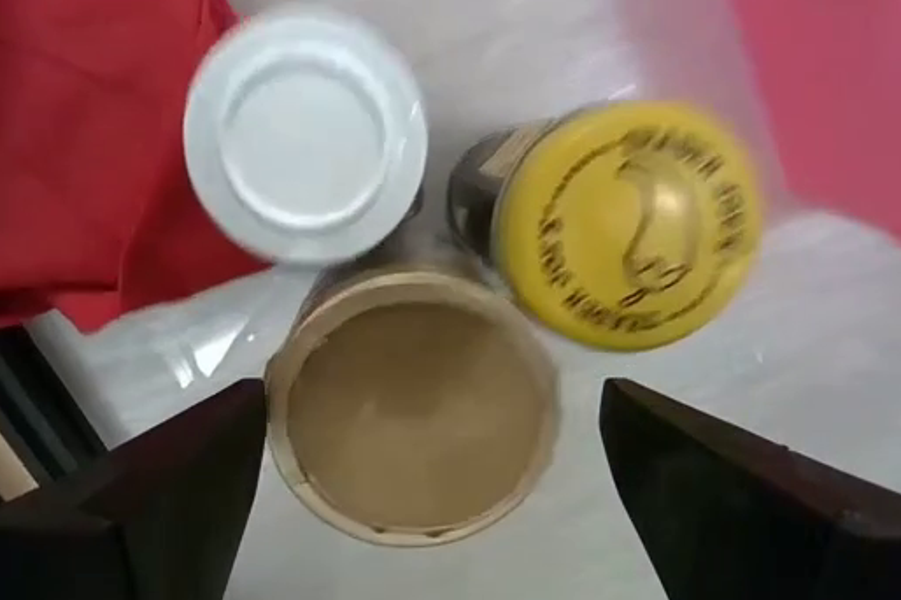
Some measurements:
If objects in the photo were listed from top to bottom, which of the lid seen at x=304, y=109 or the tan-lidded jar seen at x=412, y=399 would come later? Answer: the tan-lidded jar
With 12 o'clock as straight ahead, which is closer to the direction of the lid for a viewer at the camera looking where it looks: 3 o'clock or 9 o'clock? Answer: 9 o'clock
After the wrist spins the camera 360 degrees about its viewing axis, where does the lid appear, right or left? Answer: left
